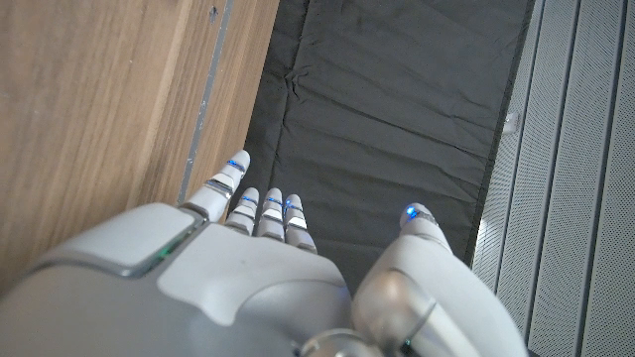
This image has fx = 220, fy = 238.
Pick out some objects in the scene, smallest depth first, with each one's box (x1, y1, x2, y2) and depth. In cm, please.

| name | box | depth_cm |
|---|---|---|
| black fabric sheet | [241, 0, 531, 292] | 68.0 |
| perforated metal panel | [497, 0, 578, 336] | 123.1 |
| perforated metal panel | [472, 0, 544, 292] | 139.8 |

